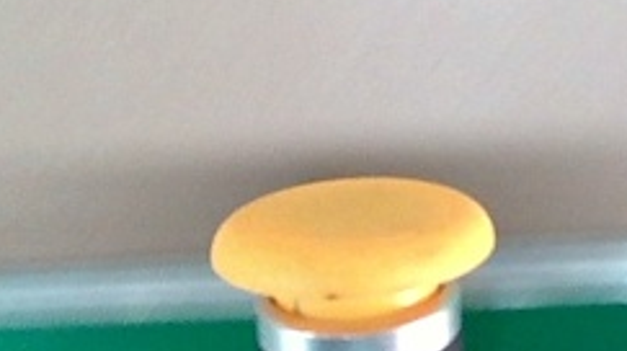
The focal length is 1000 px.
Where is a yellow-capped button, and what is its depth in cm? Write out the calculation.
Position in the image: (349, 254)
Opposite edges: (212, 254), (488, 254)
Span in the image = 488 − 212 = 276 px
Physical span ≈ 4.1 cm
Depth = focal length × physical span / span in the image = 1000 × 4.1 / 276 = 14.9 cm
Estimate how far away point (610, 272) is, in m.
0.181
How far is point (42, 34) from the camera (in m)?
0.247
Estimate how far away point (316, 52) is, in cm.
24.4
